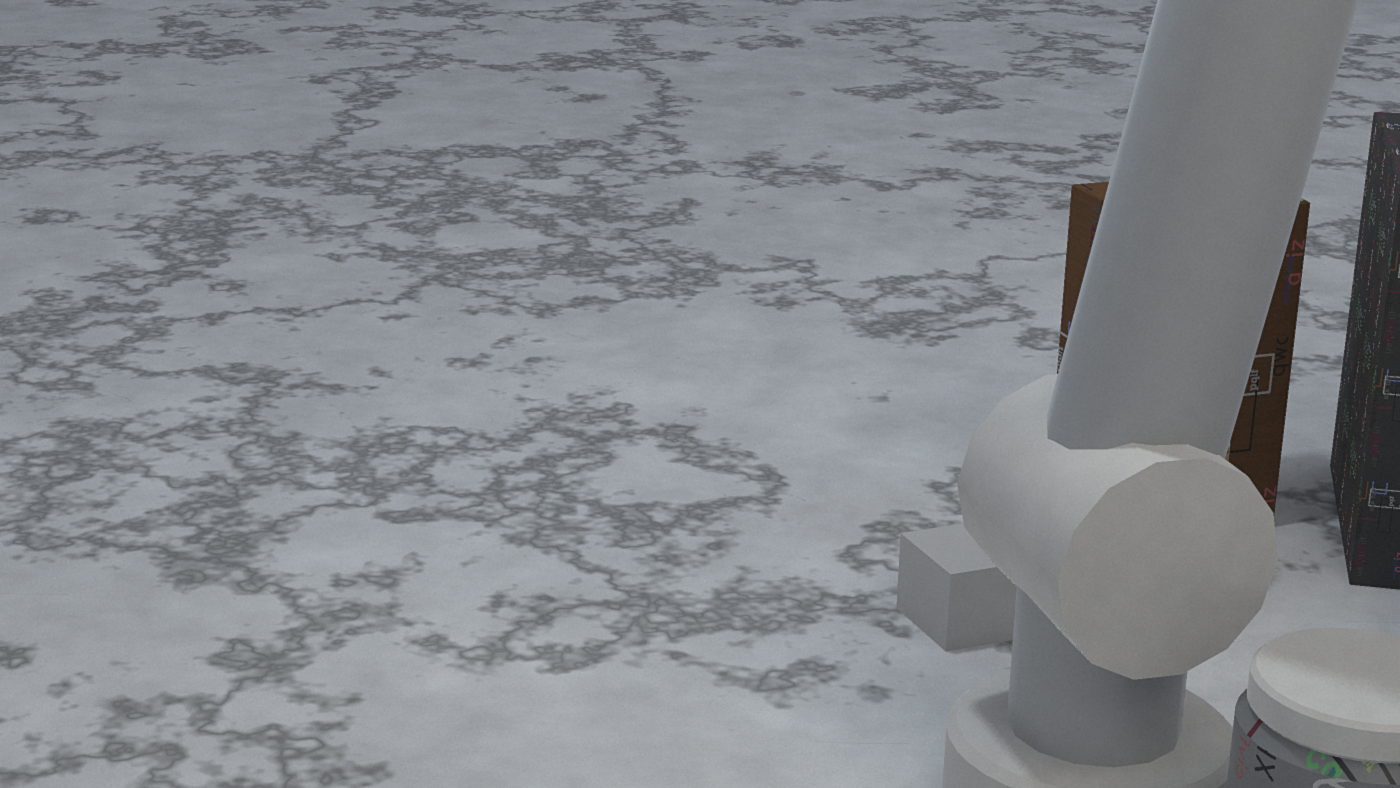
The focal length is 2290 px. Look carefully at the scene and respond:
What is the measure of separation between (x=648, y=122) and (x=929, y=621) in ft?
3.449

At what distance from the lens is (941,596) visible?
1.062 meters

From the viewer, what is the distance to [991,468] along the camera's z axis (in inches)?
35.47

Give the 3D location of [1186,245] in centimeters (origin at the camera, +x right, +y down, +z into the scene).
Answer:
(17.6, -5.4, 83.0)

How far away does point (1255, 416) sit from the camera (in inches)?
46.61

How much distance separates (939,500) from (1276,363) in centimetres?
19.2

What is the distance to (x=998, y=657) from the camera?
3.478 feet

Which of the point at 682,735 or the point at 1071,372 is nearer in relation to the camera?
the point at 1071,372

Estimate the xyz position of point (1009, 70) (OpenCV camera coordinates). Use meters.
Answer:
(0.311, -0.325, 2.301)

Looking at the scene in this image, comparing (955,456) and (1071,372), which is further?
(955,456)

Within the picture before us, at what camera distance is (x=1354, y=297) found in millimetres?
1241

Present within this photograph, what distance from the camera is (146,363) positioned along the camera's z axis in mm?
1418

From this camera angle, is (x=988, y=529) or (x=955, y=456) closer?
(x=988, y=529)

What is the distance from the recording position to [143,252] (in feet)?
5.388

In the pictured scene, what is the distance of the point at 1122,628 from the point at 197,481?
0.579m

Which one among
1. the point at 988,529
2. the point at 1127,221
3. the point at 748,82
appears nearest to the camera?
the point at 1127,221

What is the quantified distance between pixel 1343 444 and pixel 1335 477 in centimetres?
3.3

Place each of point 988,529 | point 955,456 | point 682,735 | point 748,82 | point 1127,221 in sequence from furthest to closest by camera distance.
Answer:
point 748,82
point 955,456
point 682,735
point 988,529
point 1127,221

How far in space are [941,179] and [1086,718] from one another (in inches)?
41.08

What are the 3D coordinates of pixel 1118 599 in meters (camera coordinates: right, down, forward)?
(0.155, 0.076, 0.849)

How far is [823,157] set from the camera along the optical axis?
1.947 metres

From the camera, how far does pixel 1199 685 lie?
1.038 meters

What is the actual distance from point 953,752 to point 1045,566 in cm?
10.7
